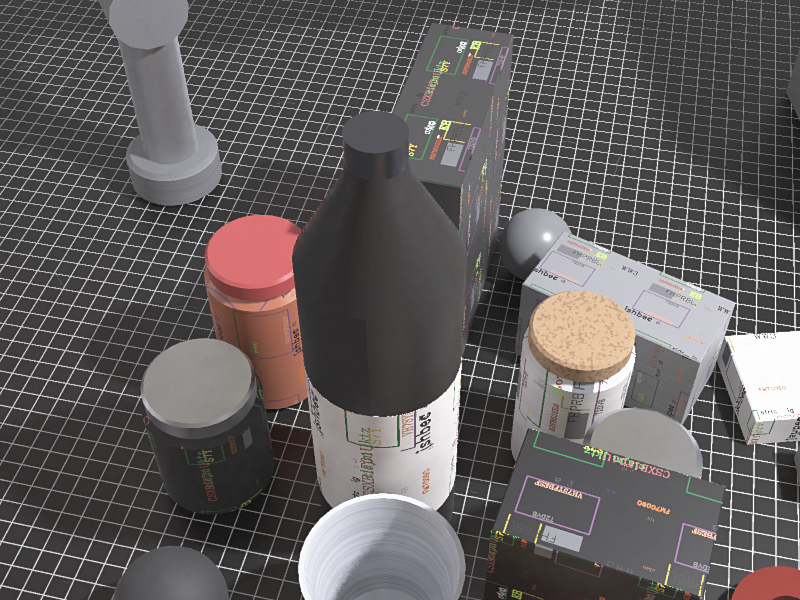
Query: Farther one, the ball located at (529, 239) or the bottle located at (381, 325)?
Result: That would be the ball.
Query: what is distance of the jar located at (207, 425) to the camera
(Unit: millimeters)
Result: It's 636 mm away.
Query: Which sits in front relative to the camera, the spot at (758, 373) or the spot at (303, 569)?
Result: Going with the spot at (303, 569).
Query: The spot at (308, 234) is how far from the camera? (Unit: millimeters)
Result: Depth: 526 mm.
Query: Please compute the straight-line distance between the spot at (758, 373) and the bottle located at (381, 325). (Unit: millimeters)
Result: Looks like 349 mm.
